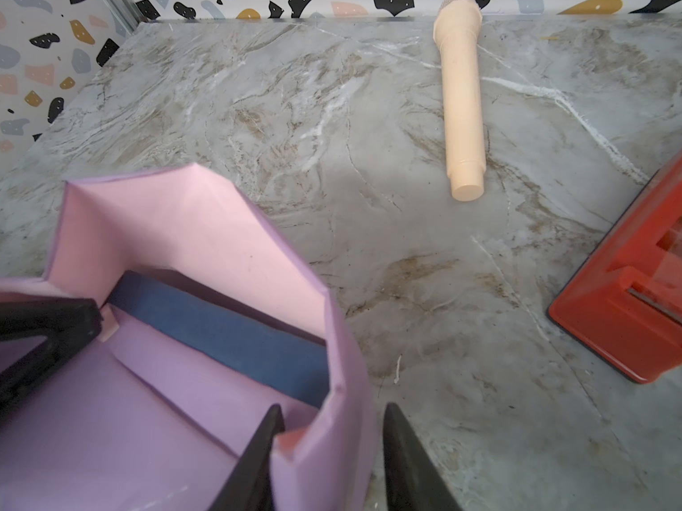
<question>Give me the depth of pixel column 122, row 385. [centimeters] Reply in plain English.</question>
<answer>Its depth is about 11.6 centimetres.</answer>
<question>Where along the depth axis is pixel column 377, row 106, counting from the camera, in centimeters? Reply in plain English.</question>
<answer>Somewhere near 33.8 centimetres.</answer>
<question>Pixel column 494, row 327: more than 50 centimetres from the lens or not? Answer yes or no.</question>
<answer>No</answer>
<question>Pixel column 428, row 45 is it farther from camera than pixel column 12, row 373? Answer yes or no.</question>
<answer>Yes</answer>
